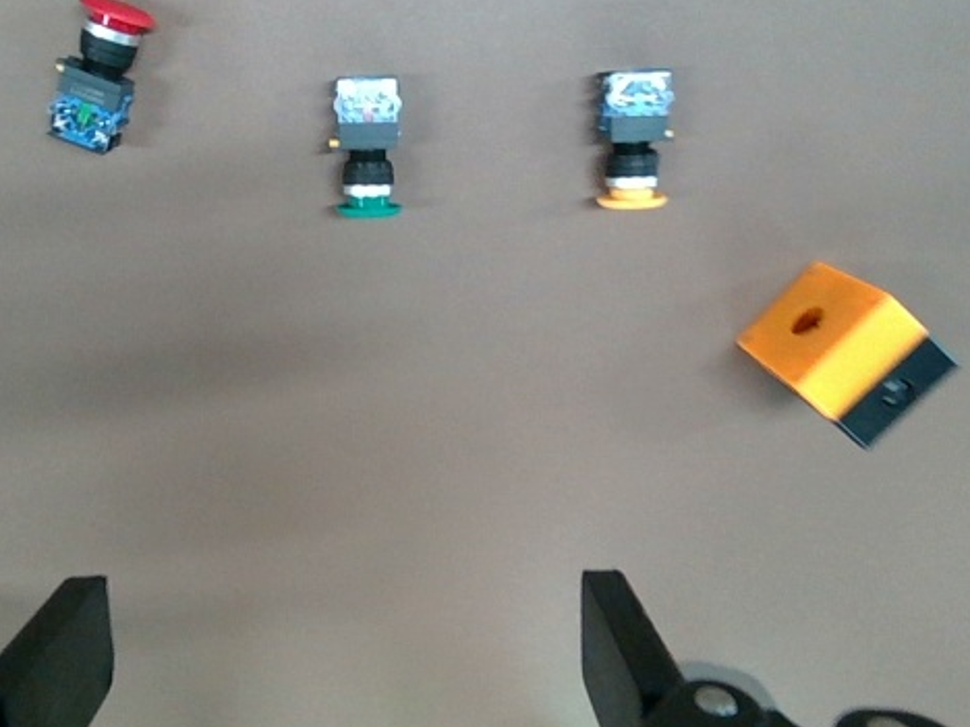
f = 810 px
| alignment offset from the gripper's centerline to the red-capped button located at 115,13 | 13.1 cm to the left; 17.4 cm up. |
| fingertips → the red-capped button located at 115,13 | 34.3 cm. |
